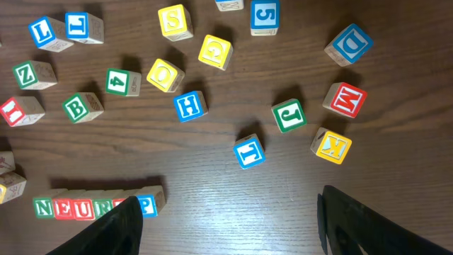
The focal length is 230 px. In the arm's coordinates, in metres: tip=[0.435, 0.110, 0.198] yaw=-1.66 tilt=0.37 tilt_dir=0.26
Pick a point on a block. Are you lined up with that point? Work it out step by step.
Block: pixel (46, 29)
Where the gripper would land: (244, 143)
Gap right in the picture ≈ -0.245 m
Gap up in the picture ≈ 0.137 m
Picture right, in the arm's axes = (cos(yaw), sin(yaw)) = (cos(-1.66), sin(-1.66)) = (-0.089, -0.996)
Picture up, in the arm's axes = (-sin(yaw), cos(yaw)) = (0.996, -0.089)
Move = gap right * picture right + gap up * picture up = -0.245 * (-0.089, -0.996) + 0.137 * (0.996, -0.089) = (0.158, 0.232) m
Goal = tip + move = (0.435, 0.110) + (0.158, 0.232) = (0.593, 0.342) m
Distance to move = sqrt(0.158^2 + 0.232^2) = 0.281 m
Lined up (within 0.02 m)? 0.281 >= 0.02, so no
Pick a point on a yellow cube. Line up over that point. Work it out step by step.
Yellow cube: pixel (216, 52)
Where the gripper would land: (244, 143)
Gap right in the picture ≈ -0.033 m
Gap up in the picture ≈ 0.102 m
Picture right, in the arm's axes = (cos(yaw), sin(yaw)) = (cos(-1.66), sin(-1.66)) = (-0.089, -0.996)
Picture up, in the arm's axes = (-sin(yaw), cos(yaw)) = (0.996, -0.089)
Move = gap right * picture right + gap up * picture up = -0.033 * (-0.089, -0.996) + 0.102 * (0.996, -0.089) = (0.105, 0.024) m
Goal = tip + move = (0.435, 0.110) + (0.105, 0.024) = (0.540, 0.134) m
Distance to move = sqrt(0.105^2 + 0.024^2) = 0.108 m
Lined up already (within 0.02 m)? 0.108 >= 0.02, so no
